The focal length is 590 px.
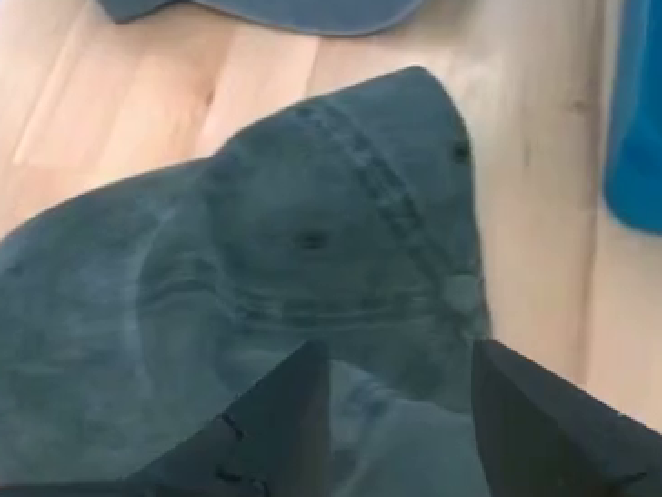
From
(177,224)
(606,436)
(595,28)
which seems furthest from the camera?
(595,28)

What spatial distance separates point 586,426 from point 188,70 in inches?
10.99

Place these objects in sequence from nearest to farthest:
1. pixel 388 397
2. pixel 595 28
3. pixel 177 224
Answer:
pixel 388 397
pixel 177 224
pixel 595 28

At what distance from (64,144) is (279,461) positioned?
0.905 ft

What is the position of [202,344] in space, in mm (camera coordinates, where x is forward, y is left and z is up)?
(196, 42, -32)

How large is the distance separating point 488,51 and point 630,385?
165 mm

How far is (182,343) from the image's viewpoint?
0.20m

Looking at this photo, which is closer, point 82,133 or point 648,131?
point 648,131

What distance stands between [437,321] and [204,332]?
0.285 ft

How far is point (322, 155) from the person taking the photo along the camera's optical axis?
215 mm

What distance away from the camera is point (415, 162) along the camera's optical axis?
0.716 feet

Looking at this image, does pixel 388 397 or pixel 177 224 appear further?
pixel 177 224

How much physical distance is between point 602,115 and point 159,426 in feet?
0.74

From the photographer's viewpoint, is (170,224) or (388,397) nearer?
(388,397)

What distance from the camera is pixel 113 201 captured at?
25.0 centimetres

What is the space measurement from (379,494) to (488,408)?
0.09m

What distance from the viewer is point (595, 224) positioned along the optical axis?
0.24 m

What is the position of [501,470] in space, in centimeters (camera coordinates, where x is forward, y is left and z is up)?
(8.9, -2.6, -3.4)

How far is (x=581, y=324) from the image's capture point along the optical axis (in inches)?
8.90

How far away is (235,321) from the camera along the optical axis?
0.21 meters

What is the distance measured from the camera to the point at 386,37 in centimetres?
29.7

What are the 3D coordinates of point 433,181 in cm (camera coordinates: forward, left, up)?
(22.2, -3.9, 2.5)

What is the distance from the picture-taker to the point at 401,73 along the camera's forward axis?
0.759 feet
